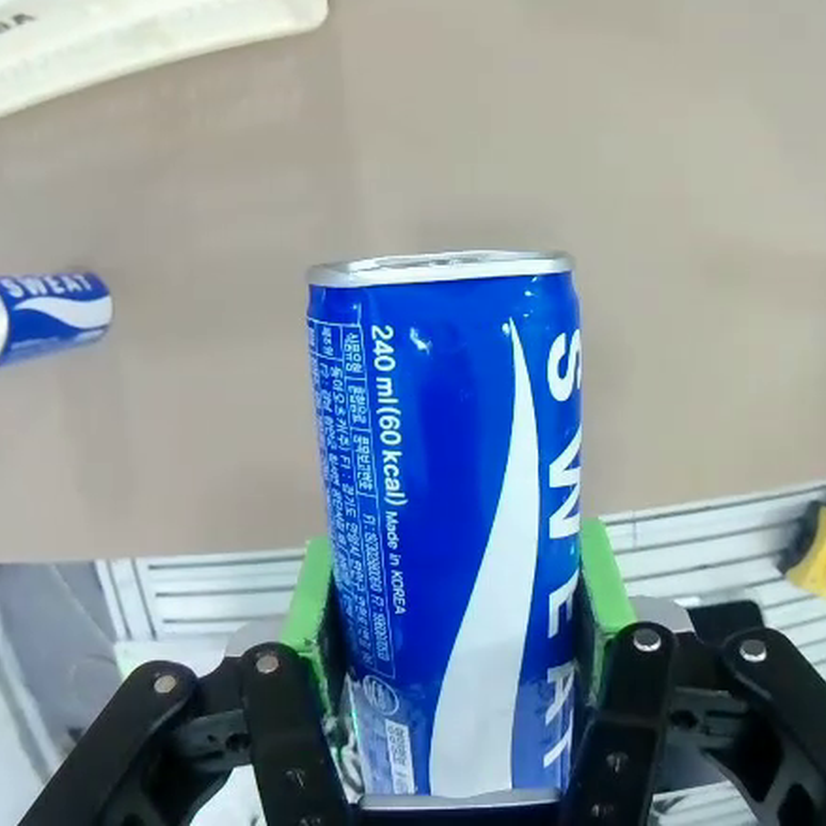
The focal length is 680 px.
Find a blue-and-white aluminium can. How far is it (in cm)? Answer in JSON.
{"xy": [444, 356], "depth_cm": 10.3}
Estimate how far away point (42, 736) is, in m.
1.547
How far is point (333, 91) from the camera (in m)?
0.412
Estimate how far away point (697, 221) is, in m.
0.419
